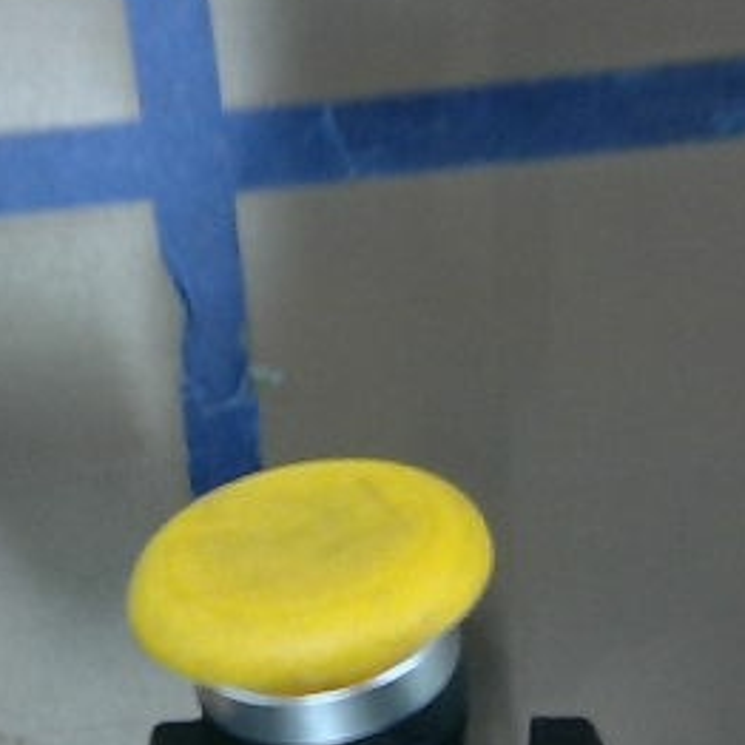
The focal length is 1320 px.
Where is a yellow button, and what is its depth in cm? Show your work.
Pixel: (305, 575)
Edge pixels: (132, 578), (487, 578)
Apparent span = 487 - 132 = 355 px
True span: about 3.9 cm
Depth = focal length * true span / apparent span = 1320 * 3.9 / 355 = 14.5 cm
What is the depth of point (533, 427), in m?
0.210
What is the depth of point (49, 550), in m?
0.214
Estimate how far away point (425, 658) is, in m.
0.137
